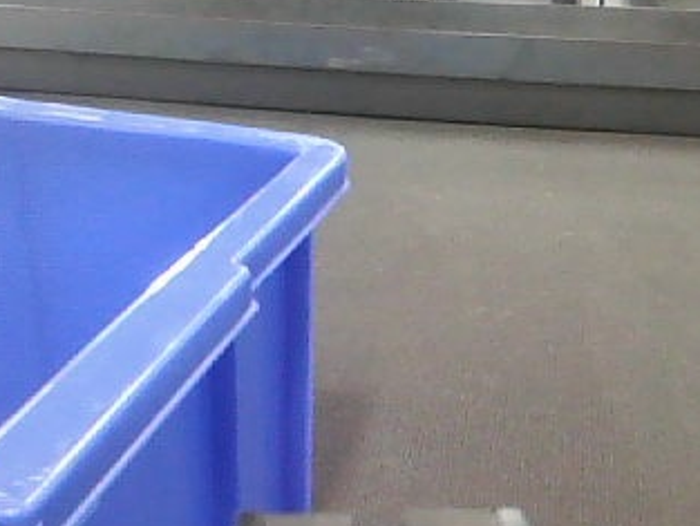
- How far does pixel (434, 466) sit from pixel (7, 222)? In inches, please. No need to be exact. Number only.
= 9
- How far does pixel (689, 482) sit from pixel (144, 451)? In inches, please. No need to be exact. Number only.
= 12
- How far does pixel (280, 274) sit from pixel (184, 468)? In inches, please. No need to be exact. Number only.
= 3
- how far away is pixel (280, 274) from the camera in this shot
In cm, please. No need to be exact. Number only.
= 38
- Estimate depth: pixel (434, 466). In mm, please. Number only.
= 515
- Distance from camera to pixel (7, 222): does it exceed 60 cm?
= No.
